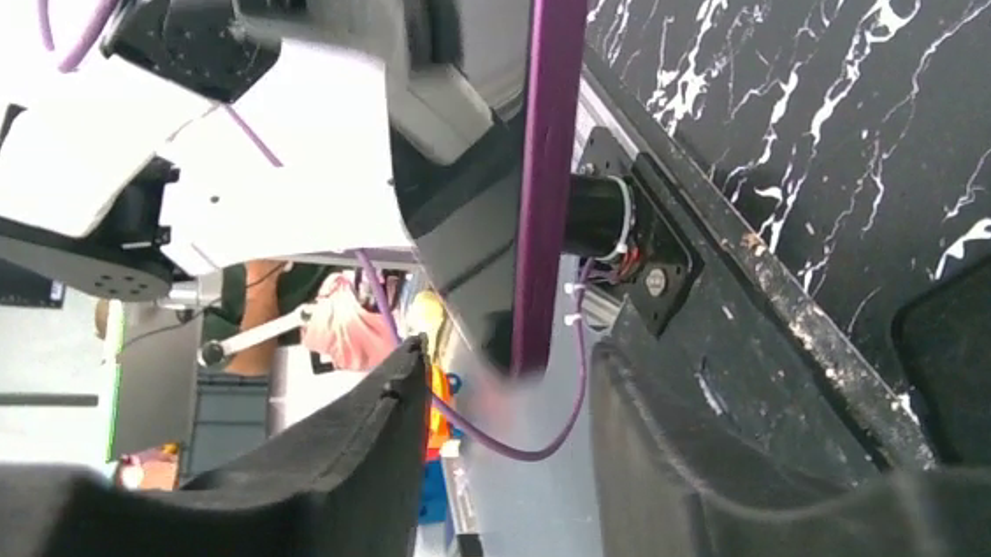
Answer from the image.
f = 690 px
Query: What distance lies between the dark purple-rimmed phone at (475,262) and the tips of the gripper in inches? Digits only.
Result: 1.1
